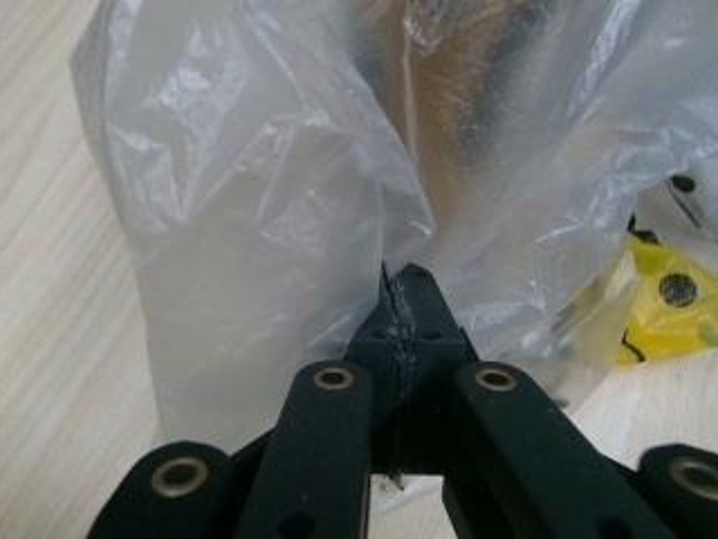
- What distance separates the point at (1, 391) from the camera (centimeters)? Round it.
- 17 cm
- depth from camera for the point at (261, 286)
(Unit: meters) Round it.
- 0.14 m
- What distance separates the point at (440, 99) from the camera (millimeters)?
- 140 mm
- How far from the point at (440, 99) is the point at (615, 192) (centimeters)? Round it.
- 7 cm
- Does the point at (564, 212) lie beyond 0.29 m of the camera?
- no
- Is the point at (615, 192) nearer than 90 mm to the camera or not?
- no
